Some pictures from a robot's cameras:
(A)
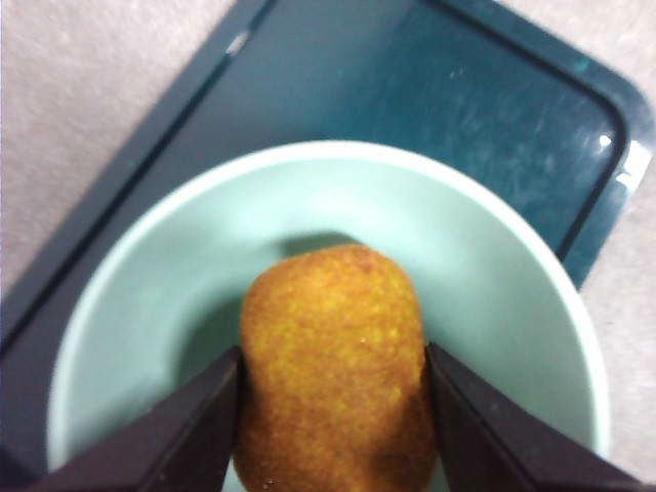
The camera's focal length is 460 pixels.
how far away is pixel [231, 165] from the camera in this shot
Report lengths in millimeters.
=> 110 millimeters
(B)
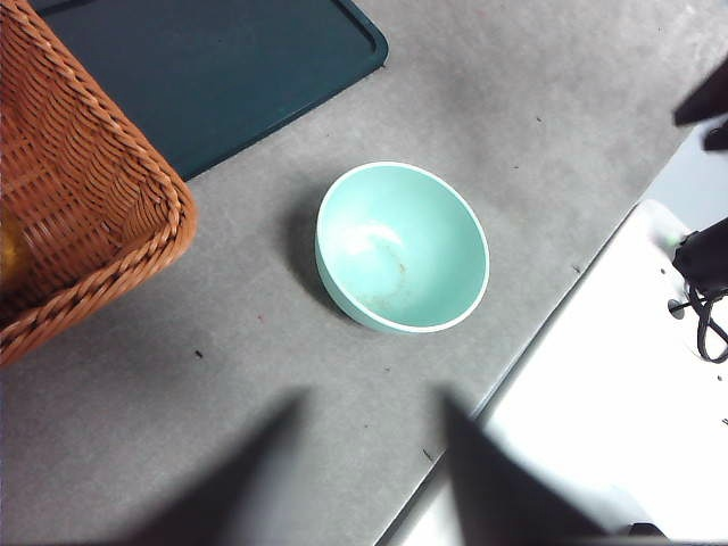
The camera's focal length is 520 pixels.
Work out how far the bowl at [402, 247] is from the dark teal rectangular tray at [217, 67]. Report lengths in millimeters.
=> 194 millimeters
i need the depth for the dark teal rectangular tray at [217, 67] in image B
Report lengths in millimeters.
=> 391 millimeters
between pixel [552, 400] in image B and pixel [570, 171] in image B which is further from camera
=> pixel [570, 171] in image B
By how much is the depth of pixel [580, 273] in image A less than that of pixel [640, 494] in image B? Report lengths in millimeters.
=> 221 millimeters
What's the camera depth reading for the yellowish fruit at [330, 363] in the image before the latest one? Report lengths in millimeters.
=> 111 millimeters
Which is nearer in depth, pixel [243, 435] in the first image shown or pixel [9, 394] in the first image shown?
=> pixel [243, 435] in the first image shown
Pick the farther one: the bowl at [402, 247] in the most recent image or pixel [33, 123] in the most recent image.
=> the bowl at [402, 247] in the most recent image
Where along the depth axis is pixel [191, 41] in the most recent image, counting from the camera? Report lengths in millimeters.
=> 392 millimeters
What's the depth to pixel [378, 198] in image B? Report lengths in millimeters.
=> 387 millimeters
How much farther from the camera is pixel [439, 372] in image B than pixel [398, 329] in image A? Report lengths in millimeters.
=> 249 millimeters
